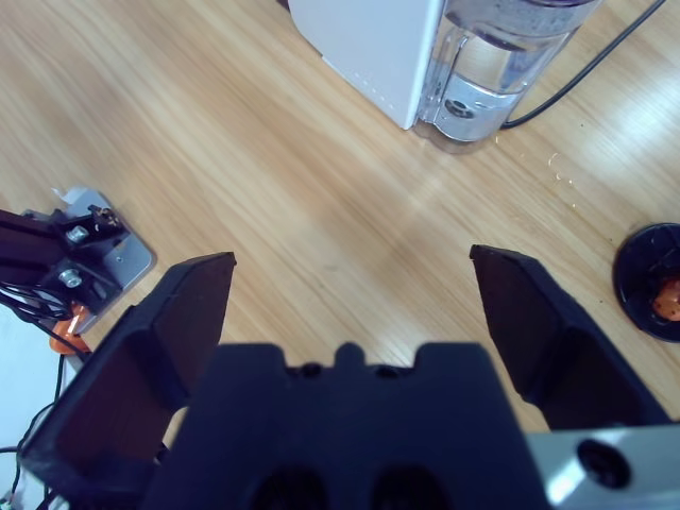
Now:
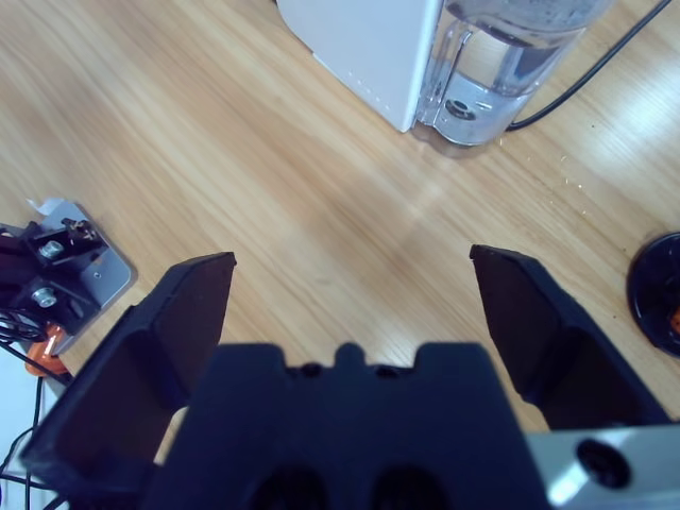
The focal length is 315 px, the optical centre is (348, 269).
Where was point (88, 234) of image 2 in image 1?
[112, 220]
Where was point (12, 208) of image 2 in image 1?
[36, 197]
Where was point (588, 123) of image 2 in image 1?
[577, 123]
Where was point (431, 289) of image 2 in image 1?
[431, 275]
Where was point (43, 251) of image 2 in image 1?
[70, 235]
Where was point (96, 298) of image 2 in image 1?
[118, 280]
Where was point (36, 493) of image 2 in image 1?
hidden
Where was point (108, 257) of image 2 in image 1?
[130, 243]
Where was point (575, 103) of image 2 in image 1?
[565, 104]
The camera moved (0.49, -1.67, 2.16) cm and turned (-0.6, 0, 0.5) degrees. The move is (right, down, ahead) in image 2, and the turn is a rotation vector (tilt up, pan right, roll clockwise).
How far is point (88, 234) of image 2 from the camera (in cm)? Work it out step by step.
In image 1: (112, 220)
Lens distortion: small
Without the rotation = (112, 220) rotated by (0.6, 0, -0.5) degrees = (111, 219)
Disparity in x = 111 - 88 = 23 px
Pixels from centre = 111 - 348 = -237 px
Depth = (focal length · move right - pixels from centre · move ahead) / disparity = (315 · 0.49 - (-237) · 2.16) / 23 = (154.35 - (-511.92)) / 23 = 666.27 / 23 = 29.0 cm
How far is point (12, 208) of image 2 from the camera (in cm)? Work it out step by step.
In image 1: (36, 197)
Lens distortion: too large to triangulate
Depth by eye ≈ 31.4 cm
